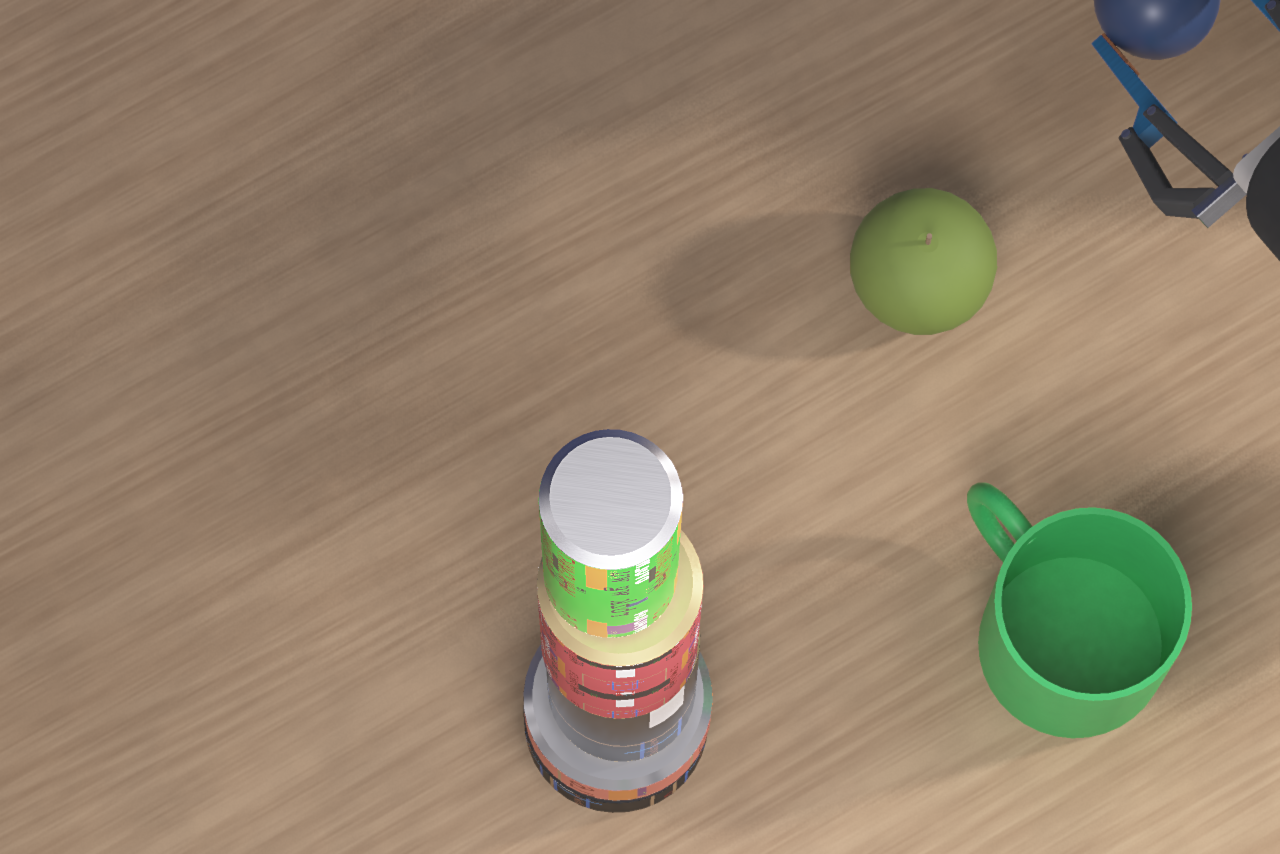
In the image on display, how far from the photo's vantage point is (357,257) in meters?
2.15

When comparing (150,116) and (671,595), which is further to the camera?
(150,116)

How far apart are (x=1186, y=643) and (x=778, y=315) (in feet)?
0.81

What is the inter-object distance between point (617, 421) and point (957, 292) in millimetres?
173

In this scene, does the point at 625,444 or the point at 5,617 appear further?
the point at 5,617

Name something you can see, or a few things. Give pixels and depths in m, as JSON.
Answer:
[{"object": "mug", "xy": [1078, 615], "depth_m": 2.100}]

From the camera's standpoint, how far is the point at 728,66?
2.17m

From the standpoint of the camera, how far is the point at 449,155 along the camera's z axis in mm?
2158

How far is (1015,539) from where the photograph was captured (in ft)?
6.68

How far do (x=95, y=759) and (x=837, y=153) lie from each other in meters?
0.46

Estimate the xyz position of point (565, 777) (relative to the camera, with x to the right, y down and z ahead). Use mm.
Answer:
(-33, 157, 2024)

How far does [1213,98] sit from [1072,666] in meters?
0.29

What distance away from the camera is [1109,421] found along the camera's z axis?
212.7 cm

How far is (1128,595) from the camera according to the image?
6.898ft

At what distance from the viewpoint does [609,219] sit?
215.0cm

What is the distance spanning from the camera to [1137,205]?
215.4 centimetres

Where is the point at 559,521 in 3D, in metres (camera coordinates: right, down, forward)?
(-0.030, 0.035, 1.654)
